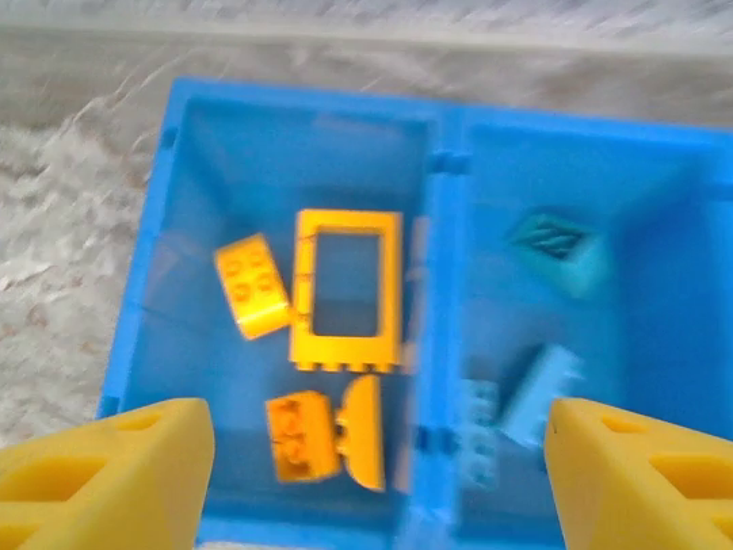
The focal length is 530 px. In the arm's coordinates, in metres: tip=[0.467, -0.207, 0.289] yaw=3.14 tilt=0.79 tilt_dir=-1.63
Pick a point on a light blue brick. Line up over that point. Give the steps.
Light blue brick: at (538, 397)
Going straight down, the gripper lands at: (355, 422)
Offset right in the image ≈ 0.109 m
Offset up in the image ≈ 0.014 m
Image right, in the arm's axes = (cos(yaw), sin(yaw)) = (cos(3.14), sin(3.14)) = (-1.000, 0.002)
Image up, in the arm's axes = (-sin(yaw), cos(yaw)) = (-0.002, -1.000)
Move = offset right × image right + offset up × image up = 0.109 × (-1.000, 0.002) + 0.014 × (-0.002, -1.000) = (-0.109, -0.014) m
Goal = tip + move = (0.467, -0.207) + (-0.109, -0.014) = (0.358, -0.221) m
Length of the move = √((-0.109)² + (-0.014)²) = 0.110 m
Lined up already (within 0.02 m)? 0.110 ≥ 0.02, so no
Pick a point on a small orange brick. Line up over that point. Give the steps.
Small orange brick: at (252, 287)
Going straight down, the gripper lands at: (355, 422)
Offset right in the image ≈ -0.064 m
Offset up in the image ≈ 0.078 m
Image right, in the arm's axes = (cos(yaw), sin(yaw)) = (cos(3.14), sin(3.14)) = (-1.000, 0.002)
Image up, in the arm's axes = (-sin(yaw), cos(yaw)) = (-0.002, -1.000)
Move = offset right × image right + offset up × image up = -0.064 × (-1.000, 0.002) + 0.078 × (-0.002, -1.000) = (0.064, -0.078) m
Goal = tip + move = (0.467, -0.207) + (0.064, -0.078) = (0.531, -0.285) m
Length of the move = √(0.064² + (-0.078)²) = 0.101 m
Lined up already (within 0.02 m)? 0.101 ≥ 0.02, so no
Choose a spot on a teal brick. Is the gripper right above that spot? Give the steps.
Teal brick: at (556, 241)
Going straight down, the gripper lands at: (355, 422)
Offset right in the image ≈ 0.133 m
Offset up in the image ≈ 0.114 m
Image right, in the arm's axes = (cos(yaw), sin(yaw)) = (cos(3.14), sin(3.14)) = (-1.000, 0.002)
Image up, in the arm's axes = (-sin(yaw), cos(yaw)) = (-0.002, -1.000)
Move = offset right × image right + offset up × image up = 0.133 × (-1.000, 0.002) + 0.114 × (-0.002, -1.000) = (-0.133, -0.114) m
Goal = tip + move = (0.467, -0.207) + (-0.133, -0.114) = (0.334, -0.321) m
Length of the move = √((-0.133)² + (-0.114)²) = 0.175 m
Lined up (within 0.02 m)? 0.175 ≥ 0.02, so no
